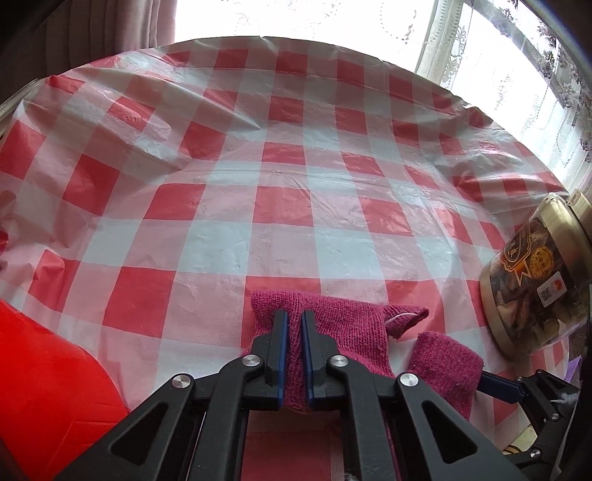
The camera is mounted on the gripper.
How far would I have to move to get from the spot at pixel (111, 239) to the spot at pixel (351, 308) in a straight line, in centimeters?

21.7 centimeters.

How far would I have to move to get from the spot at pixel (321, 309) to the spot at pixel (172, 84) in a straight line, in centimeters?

33.6 centimeters.

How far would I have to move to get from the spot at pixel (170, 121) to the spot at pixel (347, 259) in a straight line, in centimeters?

27.6 centimeters.

